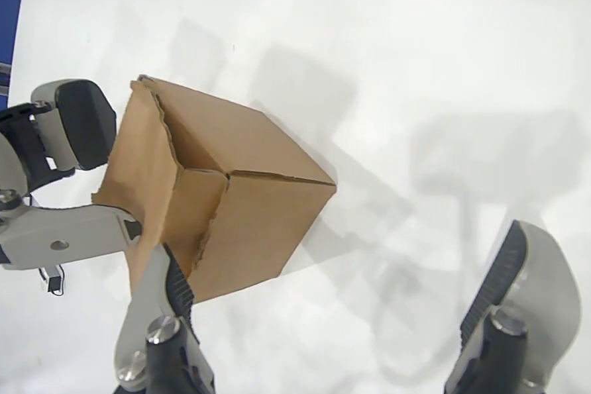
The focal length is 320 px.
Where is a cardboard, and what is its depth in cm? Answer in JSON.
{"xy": [214, 181], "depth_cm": 11.6}
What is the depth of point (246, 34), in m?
0.212
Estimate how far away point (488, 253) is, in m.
0.145
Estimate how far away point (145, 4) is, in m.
0.272
